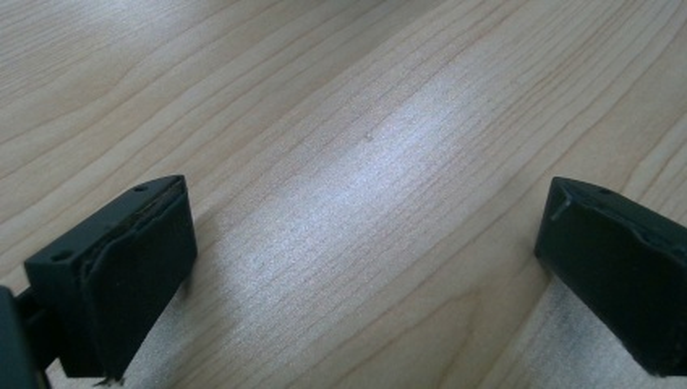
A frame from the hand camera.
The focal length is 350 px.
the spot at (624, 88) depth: 12.1 centimetres
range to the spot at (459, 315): 9.1 centimetres
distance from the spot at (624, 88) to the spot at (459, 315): 10.0 centimetres
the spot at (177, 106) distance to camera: 11.5 centimetres
